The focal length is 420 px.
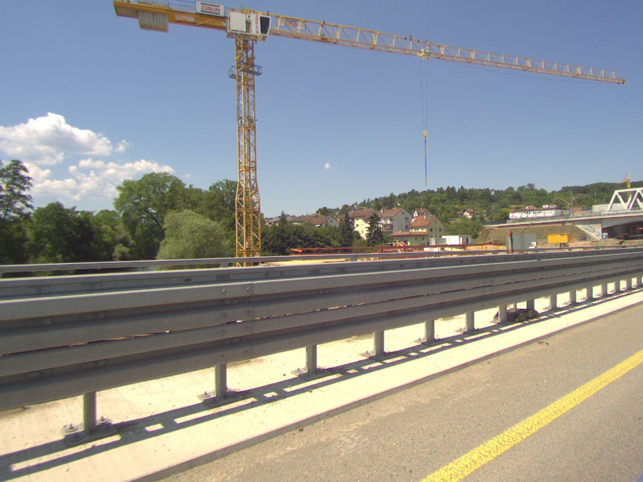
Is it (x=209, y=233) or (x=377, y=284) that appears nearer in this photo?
(x=377, y=284)

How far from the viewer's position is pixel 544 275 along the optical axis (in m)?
7.16

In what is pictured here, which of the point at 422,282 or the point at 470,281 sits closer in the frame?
the point at 422,282

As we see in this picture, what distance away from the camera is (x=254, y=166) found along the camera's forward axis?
47.6 meters

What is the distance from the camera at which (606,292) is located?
9.97 meters

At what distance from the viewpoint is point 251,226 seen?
48959 millimetres

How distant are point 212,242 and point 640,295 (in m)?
63.0

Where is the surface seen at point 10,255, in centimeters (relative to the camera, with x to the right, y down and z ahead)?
(-4529, 196, 6389)

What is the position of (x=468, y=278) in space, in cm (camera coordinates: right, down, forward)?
(202, 49, 570)

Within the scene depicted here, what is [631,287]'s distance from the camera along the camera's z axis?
11.1 m

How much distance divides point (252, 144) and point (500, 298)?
144 feet

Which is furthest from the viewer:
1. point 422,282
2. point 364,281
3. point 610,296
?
point 610,296

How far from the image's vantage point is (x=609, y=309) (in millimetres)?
7840

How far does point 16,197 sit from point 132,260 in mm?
65869

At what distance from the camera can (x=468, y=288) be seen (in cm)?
567

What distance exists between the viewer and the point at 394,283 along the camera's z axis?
4.86 m

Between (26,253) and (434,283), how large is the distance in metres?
82.2

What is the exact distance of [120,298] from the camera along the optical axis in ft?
103

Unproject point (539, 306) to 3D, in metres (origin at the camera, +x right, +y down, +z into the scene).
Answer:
(4.35, 1.26, 8.24)

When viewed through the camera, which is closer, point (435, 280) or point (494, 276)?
point (435, 280)

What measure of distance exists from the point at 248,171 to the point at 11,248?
132 feet

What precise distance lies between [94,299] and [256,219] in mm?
20227

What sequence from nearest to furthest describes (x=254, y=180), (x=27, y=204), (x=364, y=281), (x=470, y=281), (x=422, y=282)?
1. (x=364, y=281)
2. (x=422, y=282)
3. (x=470, y=281)
4. (x=254, y=180)
5. (x=27, y=204)
